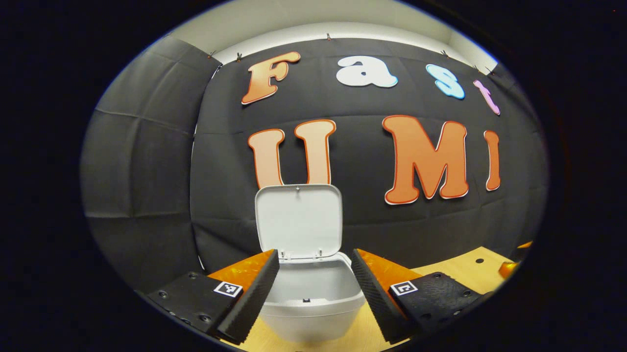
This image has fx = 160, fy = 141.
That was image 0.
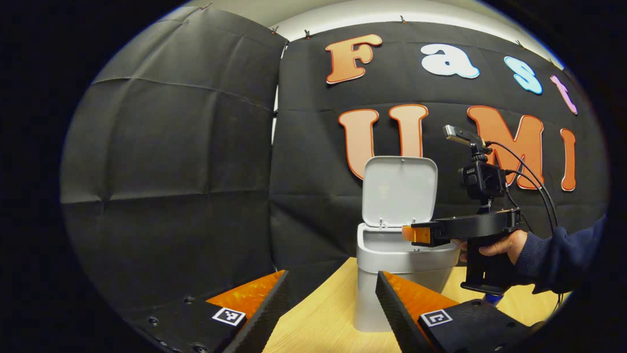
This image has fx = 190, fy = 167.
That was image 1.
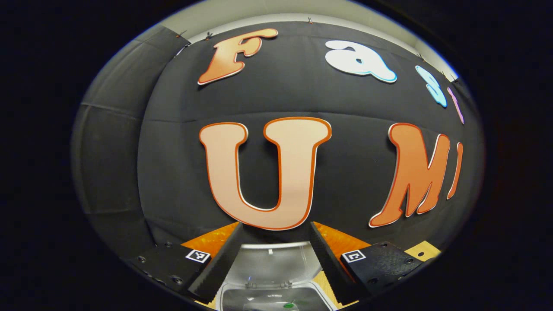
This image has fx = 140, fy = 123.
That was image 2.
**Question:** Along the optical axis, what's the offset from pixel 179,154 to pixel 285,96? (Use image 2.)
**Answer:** -7.6 centimetres.

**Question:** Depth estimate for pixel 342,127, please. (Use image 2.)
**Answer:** 21.5 centimetres.

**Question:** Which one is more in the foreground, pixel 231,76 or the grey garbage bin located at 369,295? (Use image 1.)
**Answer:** The grey garbage bin located at 369,295.

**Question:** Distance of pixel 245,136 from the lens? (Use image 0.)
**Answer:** 60.9 centimetres.

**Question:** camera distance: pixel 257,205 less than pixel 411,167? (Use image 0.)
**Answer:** Yes.

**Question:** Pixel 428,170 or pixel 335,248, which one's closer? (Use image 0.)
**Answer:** Pixel 335,248.

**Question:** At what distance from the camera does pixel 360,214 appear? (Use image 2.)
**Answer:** 22.0 centimetres.

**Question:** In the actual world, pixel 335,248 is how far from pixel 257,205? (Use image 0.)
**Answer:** 23.7 centimetres.

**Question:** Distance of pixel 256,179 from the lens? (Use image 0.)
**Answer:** 61.2 centimetres.

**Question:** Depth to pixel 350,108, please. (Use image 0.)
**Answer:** 50.1 centimetres.

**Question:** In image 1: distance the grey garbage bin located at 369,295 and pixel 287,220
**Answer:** 56.6 centimetres.

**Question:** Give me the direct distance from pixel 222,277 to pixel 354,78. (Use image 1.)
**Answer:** 109.8 centimetres.

